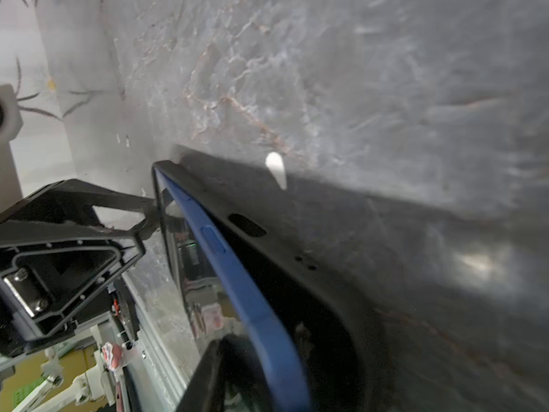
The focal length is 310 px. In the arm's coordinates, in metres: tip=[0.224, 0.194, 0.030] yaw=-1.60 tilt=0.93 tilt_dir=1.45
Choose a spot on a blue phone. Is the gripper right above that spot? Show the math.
Blue phone: pixel (282, 397)
Spot straight below the gripper: (310, 318)
Error right in the image ~ 0.026 m, after correcting for the viewing angle (in raw pixels, the point is left of the landing spot)
Error up in the image ~ 0.025 m, after correcting for the viewing angle (in raw pixels, the point is below the landing spot)
Image right, in the arm's axes = (cos(yaw), sin(yaw)) = (cos(-1.60), sin(-1.60)) = (-0.029, -1.000)
Image up, in the arm's axes = (-sin(yaw), cos(yaw)) = (1.000, -0.029)
Move = error right * image right + error up * image up = 0.026 * (-0.029, -1.000) + 0.025 * (1.000, -0.029) = (0.024, -0.027) m
New position = tip + move = (0.224, 0.194) + (0.024, -0.027) = (0.248, 0.167) m
Distance to move = sqrt(0.024**2 + (-0.027)**2) = 0.036 m
Lined up (within 0.02 m)? 0.036 >= 0.02, so no
